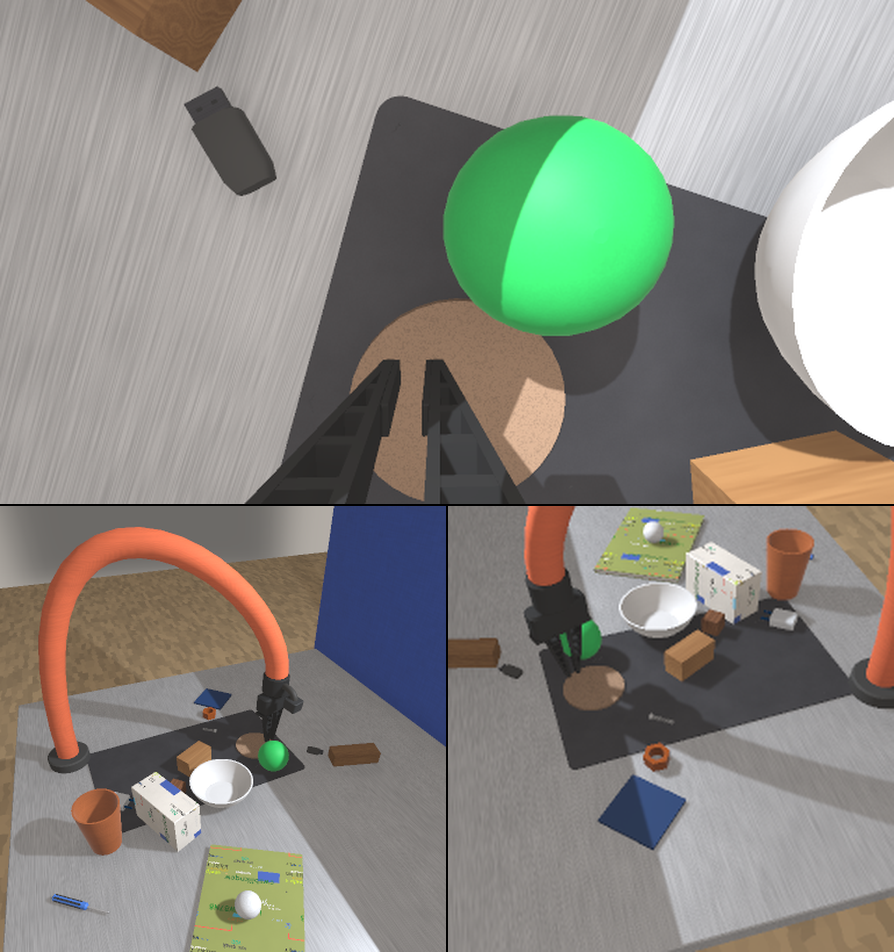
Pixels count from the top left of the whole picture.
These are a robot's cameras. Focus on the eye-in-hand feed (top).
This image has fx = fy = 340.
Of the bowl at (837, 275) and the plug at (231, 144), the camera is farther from the bowl.
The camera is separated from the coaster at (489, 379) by 5.7 in.
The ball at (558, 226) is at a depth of 3.0 in.
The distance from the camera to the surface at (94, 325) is 5.5 in.
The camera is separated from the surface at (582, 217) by 3.0 in.
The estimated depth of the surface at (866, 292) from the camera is 5.9 in.
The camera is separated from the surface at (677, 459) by 6.3 in.
